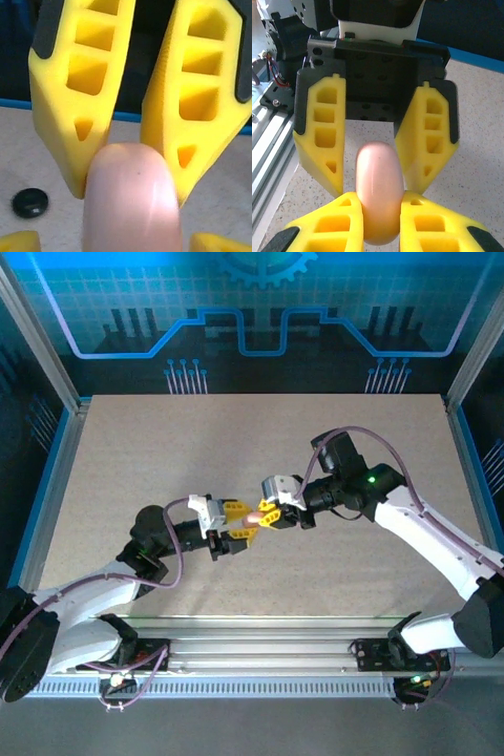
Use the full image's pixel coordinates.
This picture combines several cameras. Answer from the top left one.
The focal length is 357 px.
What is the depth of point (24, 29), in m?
0.77
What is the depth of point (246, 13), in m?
0.10
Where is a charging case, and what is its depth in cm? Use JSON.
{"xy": [130, 241], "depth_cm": 6.5}
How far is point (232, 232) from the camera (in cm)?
42.8
